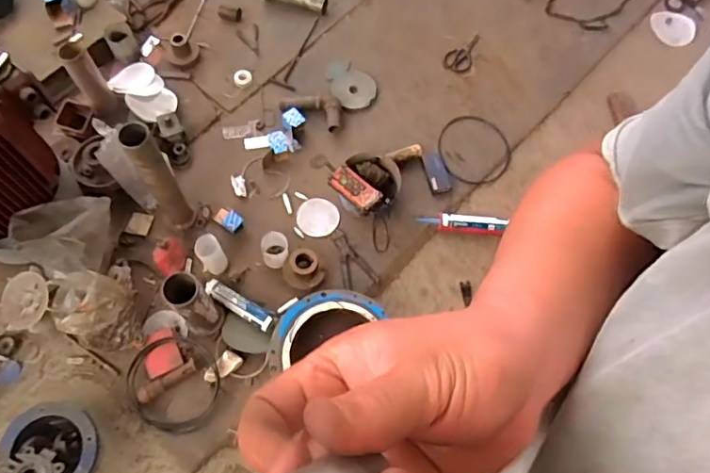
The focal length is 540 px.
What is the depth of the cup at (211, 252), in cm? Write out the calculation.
Edges: (200, 235), (221, 275)
Physical span ≈ 12.9 cm
Span in the image = √((221 − 200)² + (275 − 235)²) = 45 px
Depth = focal length × physical span / span in the image = 540 × 12.9 / 45 = 154.8 cm
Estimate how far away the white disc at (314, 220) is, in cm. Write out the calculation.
Edges: (295, 218), (340, 218)
Physical span ≈ 14.4 cm
Span in the image = 340 − 295 = 45 px
Depth = focal length × physical span / span in the image = 540 × 14.4 / 45 = 172.8 cm
